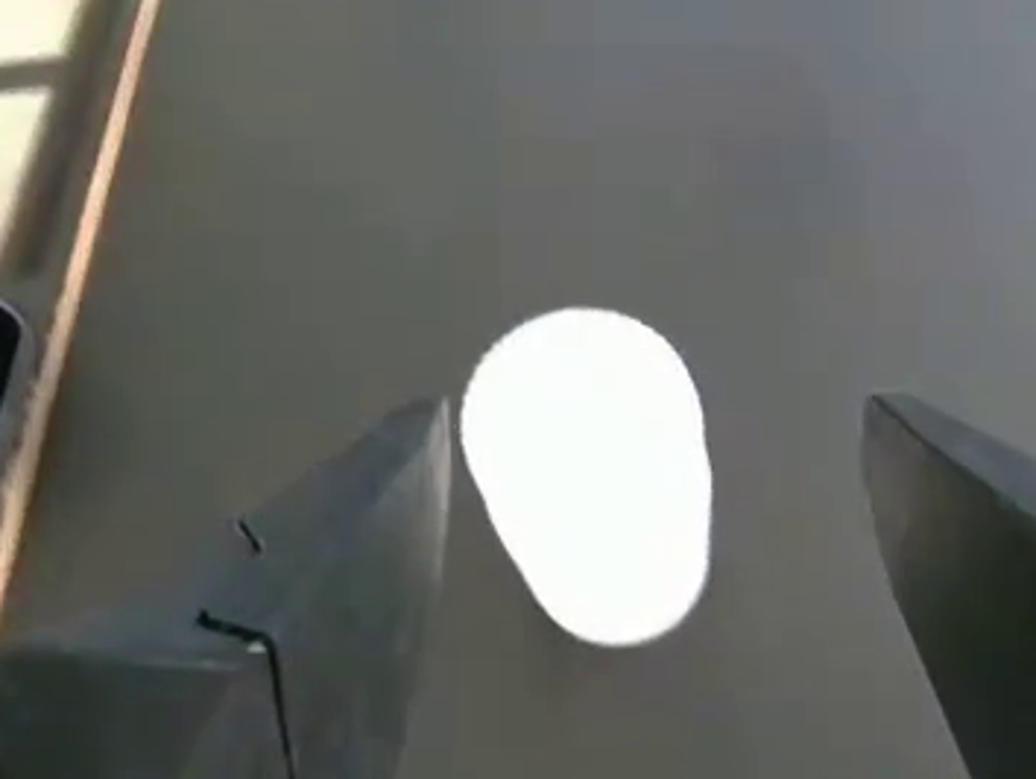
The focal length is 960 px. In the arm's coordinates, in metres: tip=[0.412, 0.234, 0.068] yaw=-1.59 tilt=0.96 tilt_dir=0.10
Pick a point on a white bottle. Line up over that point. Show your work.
White bottle: at (592, 470)
Where the gripper would land: (713, 620)
Gap right in the picture ~ -0.012 m
Gap up in the picture ~ 0.004 m
Picture right, in the arm's axes = (cos(yaw), sin(yaw)) = (cos(-1.59), sin(-1.59)) = (-0.019, -1.000)
Picture up, in the arm's axes = (-sin(yaw), cos(yaw)) = (1.000, -0.019)
Move = gap right * picture right + gap up * picture up = -0.012 * (-0.019, -1.000) + 0.004 * (1.000, -0.019) = (0.004, 0.012) m
Target = tip + move = (0.412, 0.234) + (0.004, 0.012) = (0.416, 0.246) m
Distance to move = sqrt(0.004**2 + 0.012**2) = 0.013 m
Lined up before the move (within 0.02 m)? 0.013 < 0.02, so yes
